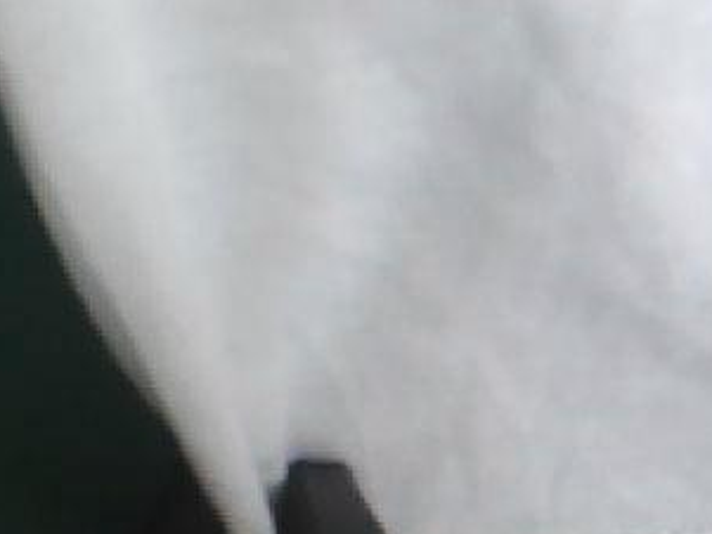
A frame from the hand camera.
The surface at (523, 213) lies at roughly 4 inches from the camera.
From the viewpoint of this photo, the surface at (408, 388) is 4 inches away.
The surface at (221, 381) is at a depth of 4 inches.
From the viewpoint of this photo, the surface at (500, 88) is 4 inches away.
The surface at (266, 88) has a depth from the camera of 4 inches.
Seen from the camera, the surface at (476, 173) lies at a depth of 4 inches.
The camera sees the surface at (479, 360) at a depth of 4 inches.
